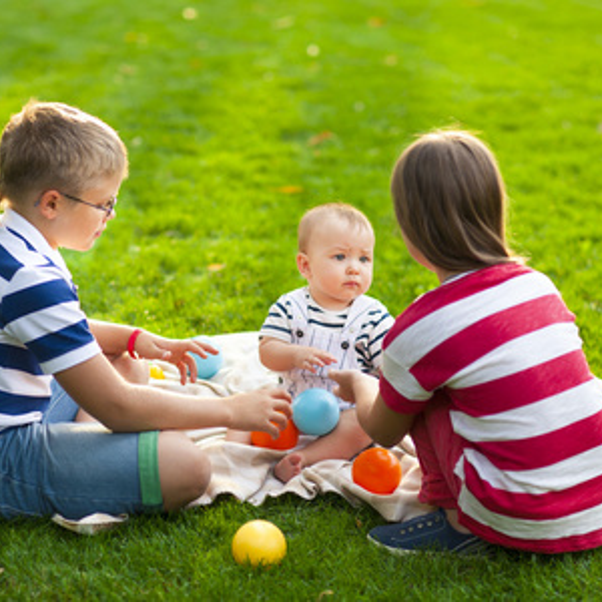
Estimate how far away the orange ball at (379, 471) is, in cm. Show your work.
Endpoints: (351, 471), (401, 471)
Actual size ≈ 18.1 cm
Apparent size = 401 − 351 = 50 px
Focal length ≈ 820 px
Distance = focal length × actual size / apparent size = 820 × 18.1 / 50 = 296.8 cm
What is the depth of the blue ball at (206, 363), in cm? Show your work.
Endpoints: (206, 336), (206, 380)
Actual size ≈ 20.8 cm
Apparent size = 380 − 336 = 44 px
Distance = focal length × actual size / apparent size = 820 × 20.8 / 44 = 387.6 cm
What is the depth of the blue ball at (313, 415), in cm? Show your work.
Endpoints: (316, 387), (316, 437)
Actual size ≈ 19.4 cm
Apparent size = 437 − 387 = 50 px
Distance = focal length × actual size / apparent size = 820 × 19.4 / 50 = 318.2 cm
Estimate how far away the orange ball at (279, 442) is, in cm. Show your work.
Endpoints: (251, 445), (298, 431)
Actual size ≈ 19.8 cm
Apparent size = √((298 − 251)² + (445 − 431)²) = 49 px
Distance = focal length × actual size / apparent size = 820 × 19.8 / 49 = 331.3 cm
